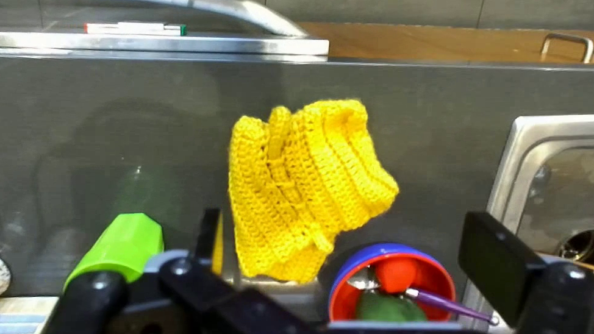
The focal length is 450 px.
is the surface at (x=332, y=140) more distant from the lens than the surface at (x=568, y=175)

No.

What's the depth to the surface at (x=64, y=298) in centimetres? Round it. Leave out the unit.

10

What's the depth of the surface at (x=483, y=195) in this frame in centimetres? Round it. Leave out the unit.

53

Depth to the surface at (x=130, y=48), please. Report lengths in centimetres. Round it. Leave out the unit.

43

Report the depth value at the surface at (x=438, y=297). Report lengths in centimetres. Round it. Leave out the unit.

50

